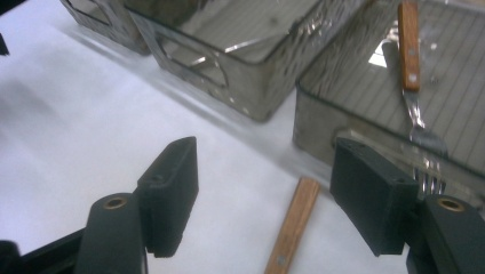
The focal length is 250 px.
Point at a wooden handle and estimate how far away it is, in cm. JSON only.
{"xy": [292, 225], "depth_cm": 17.6}
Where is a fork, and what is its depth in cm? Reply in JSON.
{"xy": [413, 73], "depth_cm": 22.5}
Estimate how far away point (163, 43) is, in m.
0.235
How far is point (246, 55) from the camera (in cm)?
27.7
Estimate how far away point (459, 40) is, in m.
0.254
